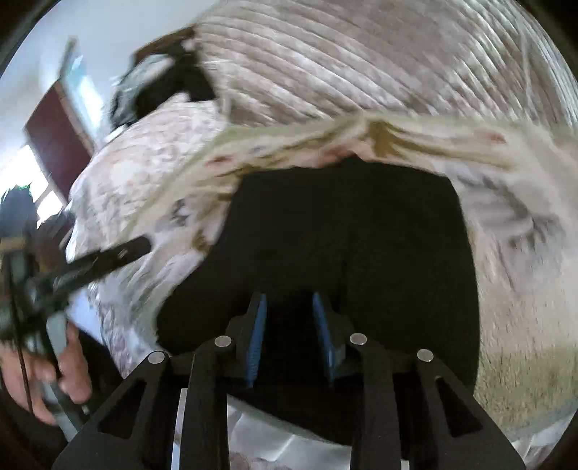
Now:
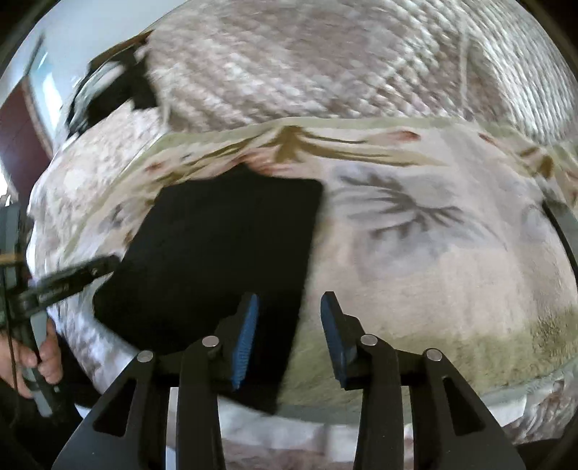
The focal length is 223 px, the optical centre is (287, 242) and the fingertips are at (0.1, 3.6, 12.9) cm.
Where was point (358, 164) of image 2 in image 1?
[466, 164]
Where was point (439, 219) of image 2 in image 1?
[550, 228]
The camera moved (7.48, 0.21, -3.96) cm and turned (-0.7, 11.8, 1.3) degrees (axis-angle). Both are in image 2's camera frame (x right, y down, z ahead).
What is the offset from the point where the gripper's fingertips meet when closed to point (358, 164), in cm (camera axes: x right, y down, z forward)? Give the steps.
In image 1: (466, 164)
Lens distortion: too large to triangulate
Depth ≈ 26.3 cm
Right of the camera ≈ 9.2 cm
Down from the camera ≈ -10.0 cm
From the fingertips = (right, down, depth) − fingertips = (9.2, -10.0, 26.3) − (0.1, 3.6, 12.9) = (9.1, -13.6, 13.4) cm
Between the fingers? no
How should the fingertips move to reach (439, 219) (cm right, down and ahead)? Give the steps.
In image 1: (550, 228)
Lens distortion: too large to triangulate
Depth ≈ 17.7 cm
Right of the camera ≈ 14.7 cm
Down from the camera ≈ -2.2 cm
From the fingertips = (right, down, depth) − fingertips = (14.7, -2.2, 17.7) − (0.1, 3.6, 12.9) = (14.6, -5.8, 4.8) cm
Between the fingers? no
